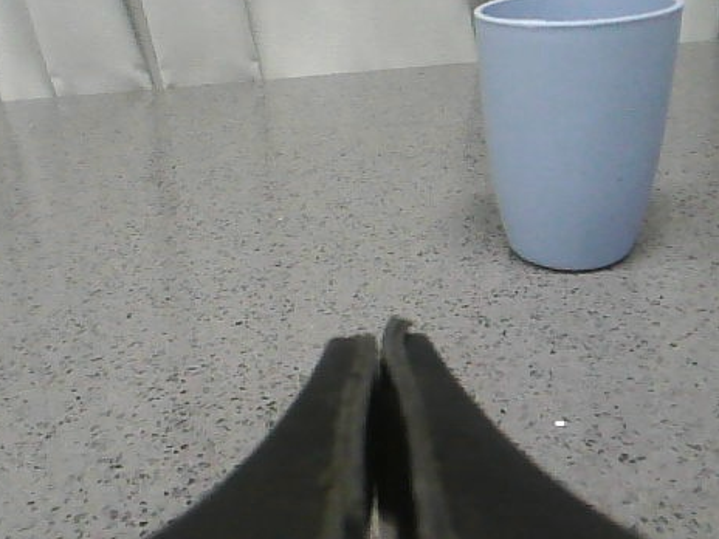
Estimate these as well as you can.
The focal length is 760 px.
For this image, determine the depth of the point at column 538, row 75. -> 27.0 cm.
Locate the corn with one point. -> Not in frame.
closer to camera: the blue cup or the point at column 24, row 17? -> The blue cup.
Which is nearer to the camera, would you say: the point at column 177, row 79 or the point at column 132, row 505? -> The point at column 132, row 505.
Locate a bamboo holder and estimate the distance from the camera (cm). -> Not visible.
